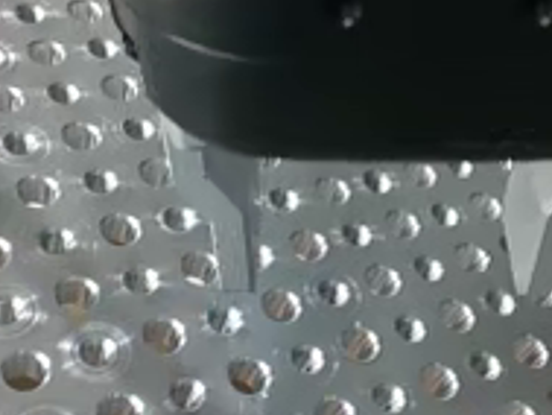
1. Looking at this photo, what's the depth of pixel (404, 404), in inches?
About 7.7 inches
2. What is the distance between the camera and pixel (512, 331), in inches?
About 8.5 inches
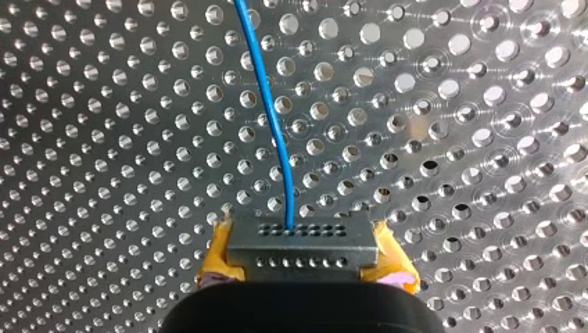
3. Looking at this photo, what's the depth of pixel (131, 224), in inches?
About 11.4 inches
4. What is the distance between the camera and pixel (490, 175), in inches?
About 8.1 inches
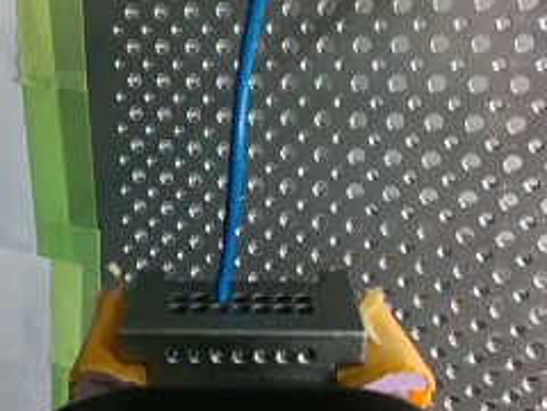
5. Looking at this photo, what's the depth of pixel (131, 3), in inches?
About 16.2 inches
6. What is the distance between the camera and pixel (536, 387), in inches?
About 15.2 inches
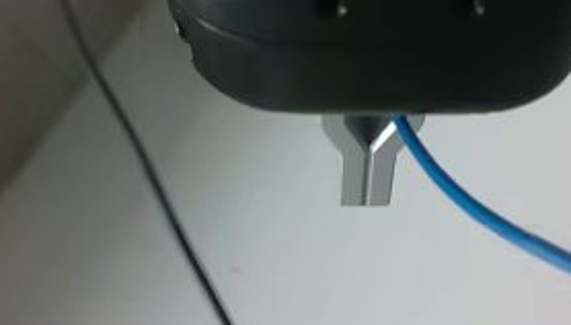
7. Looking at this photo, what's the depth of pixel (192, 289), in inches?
About 47.9 inches
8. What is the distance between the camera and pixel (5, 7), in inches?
About 70.5 inches
